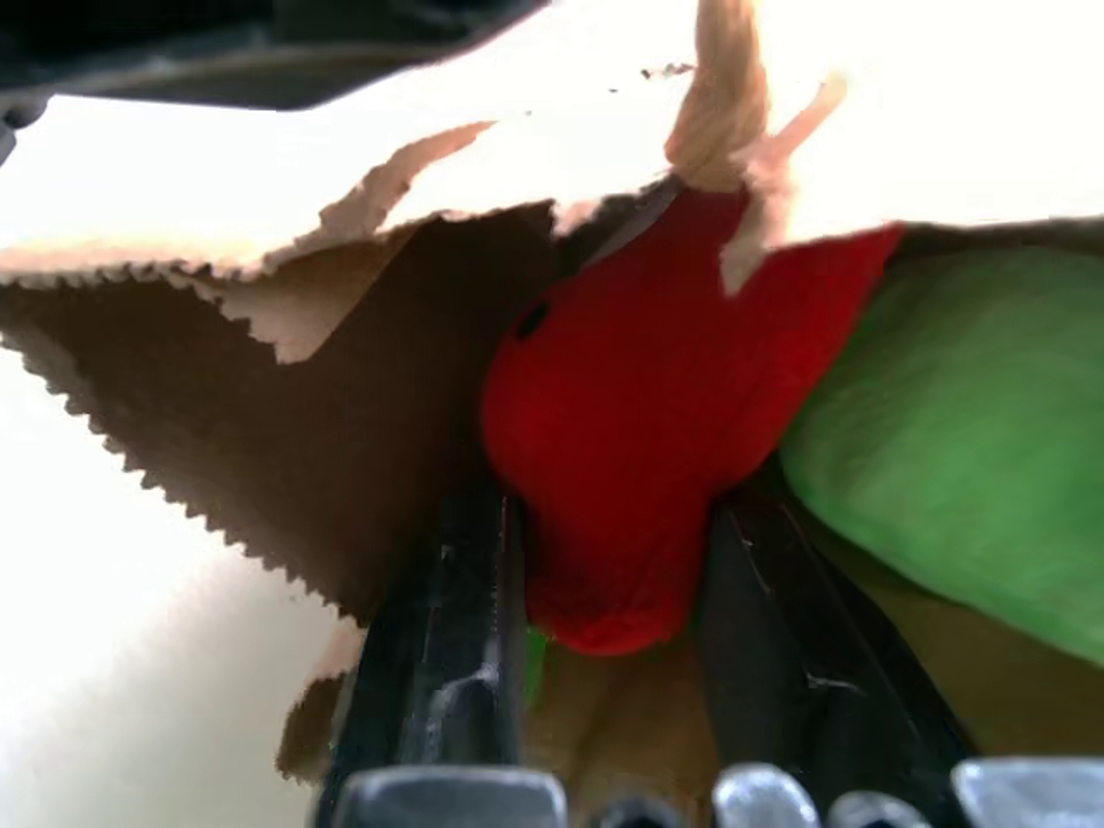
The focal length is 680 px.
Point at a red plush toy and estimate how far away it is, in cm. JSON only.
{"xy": [642, 392], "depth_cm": 7.2}
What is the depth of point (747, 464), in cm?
7.9
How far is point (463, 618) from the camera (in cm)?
6.3
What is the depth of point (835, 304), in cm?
7.3
